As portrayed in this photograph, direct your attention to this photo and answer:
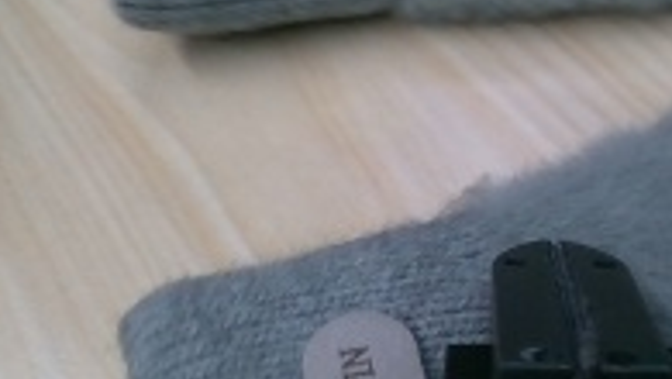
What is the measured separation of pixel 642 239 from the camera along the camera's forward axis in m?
0.116

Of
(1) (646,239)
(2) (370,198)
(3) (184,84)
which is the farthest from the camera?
(3) (184,84)

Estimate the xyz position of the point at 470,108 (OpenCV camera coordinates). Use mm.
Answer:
(30, -18, 166)

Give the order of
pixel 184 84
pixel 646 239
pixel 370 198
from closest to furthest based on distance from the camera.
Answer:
pixel 646 239 → pixel 370 198 → pixel 184 84

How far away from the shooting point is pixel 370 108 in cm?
17.2

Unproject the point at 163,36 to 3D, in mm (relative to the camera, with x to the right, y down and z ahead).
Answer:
(-41, -38, 201)

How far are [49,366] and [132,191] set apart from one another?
4.1cm

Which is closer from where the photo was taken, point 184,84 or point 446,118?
point 446,118

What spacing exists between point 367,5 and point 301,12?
0.015 meters

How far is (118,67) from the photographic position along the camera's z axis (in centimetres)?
19.8

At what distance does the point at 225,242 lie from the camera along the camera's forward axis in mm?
161

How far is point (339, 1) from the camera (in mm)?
175

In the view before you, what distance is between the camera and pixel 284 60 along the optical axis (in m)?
0.186

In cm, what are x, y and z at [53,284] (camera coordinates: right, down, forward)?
(-5.6, 2.0, 16.5)

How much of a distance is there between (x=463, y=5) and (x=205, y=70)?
0.209 feet

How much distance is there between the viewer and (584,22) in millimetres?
172

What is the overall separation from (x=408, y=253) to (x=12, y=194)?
0.102 meters

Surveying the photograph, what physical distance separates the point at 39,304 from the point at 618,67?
0.434 feet

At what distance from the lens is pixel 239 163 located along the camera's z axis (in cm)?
17.1

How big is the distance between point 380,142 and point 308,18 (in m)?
0.036

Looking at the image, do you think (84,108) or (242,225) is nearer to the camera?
(242,225)

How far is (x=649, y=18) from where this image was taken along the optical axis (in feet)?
0.553
